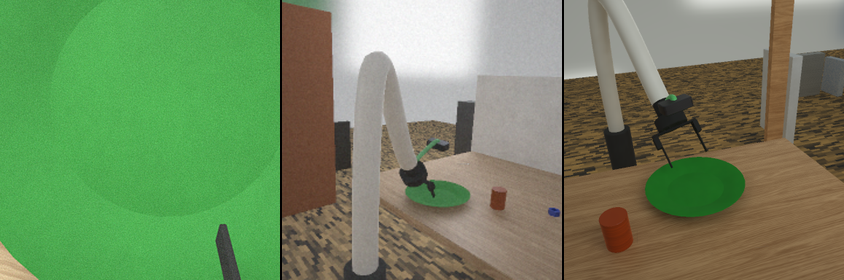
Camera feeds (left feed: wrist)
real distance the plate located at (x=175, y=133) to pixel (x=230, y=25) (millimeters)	68
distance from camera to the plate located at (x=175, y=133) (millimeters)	188
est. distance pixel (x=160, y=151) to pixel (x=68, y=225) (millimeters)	65
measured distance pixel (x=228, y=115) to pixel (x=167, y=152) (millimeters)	39
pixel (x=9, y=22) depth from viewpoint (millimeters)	194
